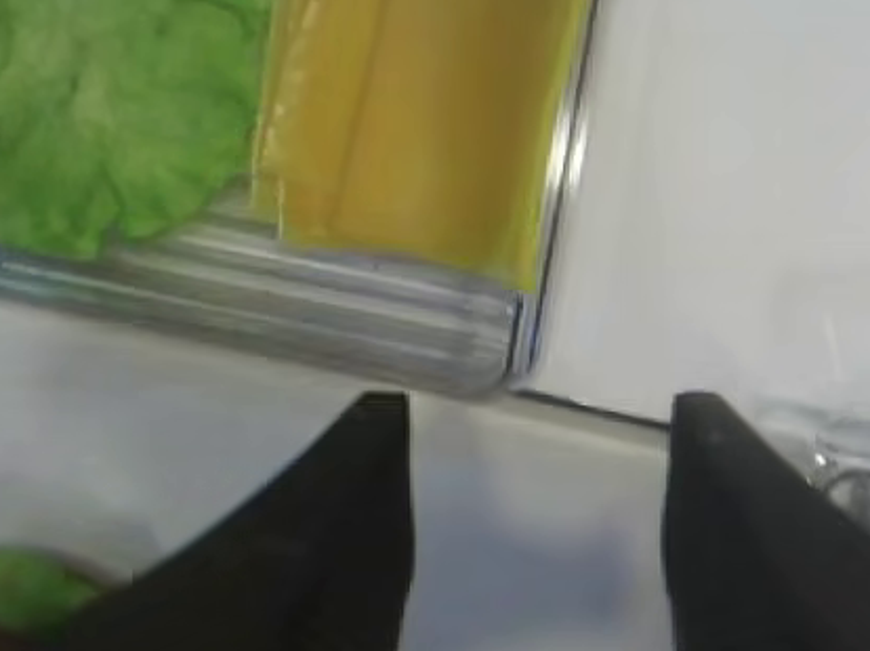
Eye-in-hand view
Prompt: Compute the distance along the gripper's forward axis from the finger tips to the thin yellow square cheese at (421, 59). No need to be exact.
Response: 16 cm

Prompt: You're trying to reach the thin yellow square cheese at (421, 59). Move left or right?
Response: Left

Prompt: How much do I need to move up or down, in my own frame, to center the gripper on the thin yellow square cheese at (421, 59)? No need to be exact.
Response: Up 3 cm

